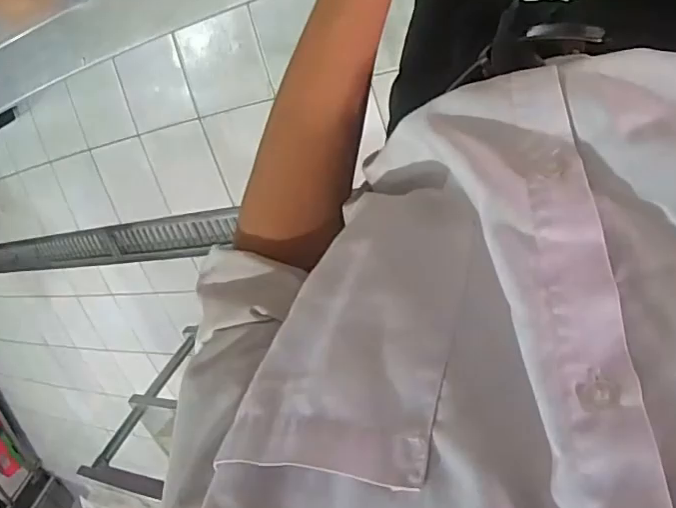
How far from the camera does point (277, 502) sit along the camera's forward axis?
22.5cm

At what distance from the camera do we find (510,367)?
0.210 metres

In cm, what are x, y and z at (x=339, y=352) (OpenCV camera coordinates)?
(-0.1, 3.8, 24.2)

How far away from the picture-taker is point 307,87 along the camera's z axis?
0.382m

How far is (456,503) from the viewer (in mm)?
185

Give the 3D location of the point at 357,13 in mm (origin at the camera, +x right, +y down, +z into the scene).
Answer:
(6, -150, 371)

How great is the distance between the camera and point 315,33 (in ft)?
1.246

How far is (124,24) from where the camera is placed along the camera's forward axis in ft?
2.247

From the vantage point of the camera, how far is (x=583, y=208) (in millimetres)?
227

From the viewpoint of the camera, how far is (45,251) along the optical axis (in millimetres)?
2476

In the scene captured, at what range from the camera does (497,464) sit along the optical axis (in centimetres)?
18.6
